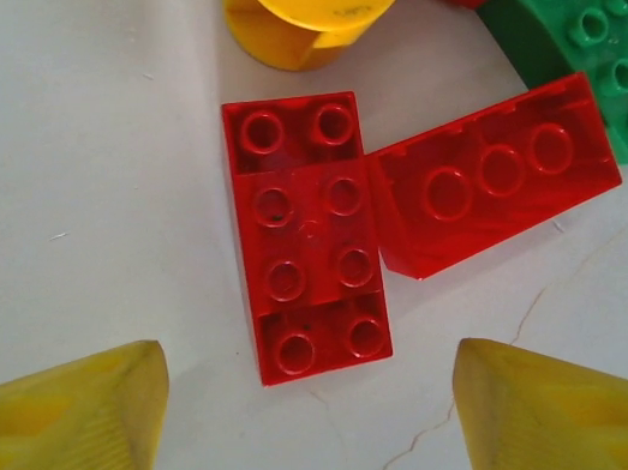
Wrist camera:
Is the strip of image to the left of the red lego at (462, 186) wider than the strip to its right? yes
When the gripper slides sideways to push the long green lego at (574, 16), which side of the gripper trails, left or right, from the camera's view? left
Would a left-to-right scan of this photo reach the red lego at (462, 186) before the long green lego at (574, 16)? yes
